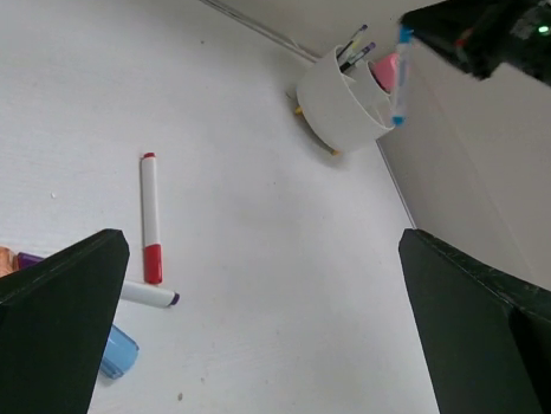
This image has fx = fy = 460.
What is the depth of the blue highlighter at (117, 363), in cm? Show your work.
True size ≈ 2.8 cm
Endpoints: (113, 379), (126, 335)
Size in the image = √((126 - 113)² + (379 - 335)²) = 46 px
Distance from the camera = focal length × true size / size in the image = 460 × 2.8 / 46 = 28.0 cm
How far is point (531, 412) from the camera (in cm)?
7.4
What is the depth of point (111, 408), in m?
0.293
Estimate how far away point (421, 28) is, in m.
0.487
